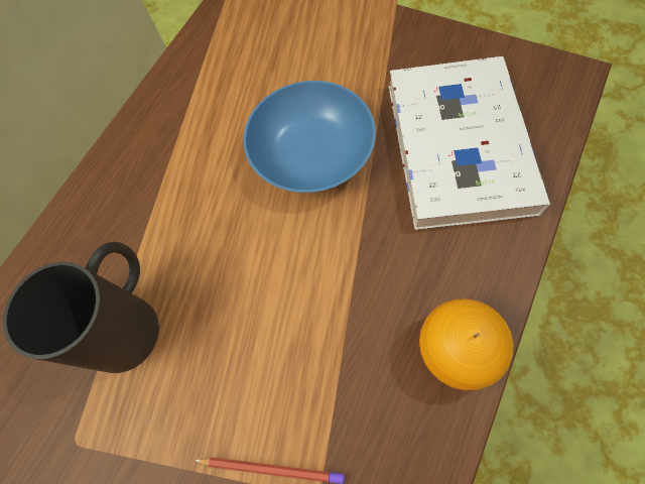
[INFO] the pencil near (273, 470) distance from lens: 38.7 centimetres
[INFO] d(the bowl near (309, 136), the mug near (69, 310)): 30.8 centimetres
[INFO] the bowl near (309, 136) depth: 51.7 centimetres
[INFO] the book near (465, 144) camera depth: 47.0 centimetres
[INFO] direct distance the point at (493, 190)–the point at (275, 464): 33.4 centimetres
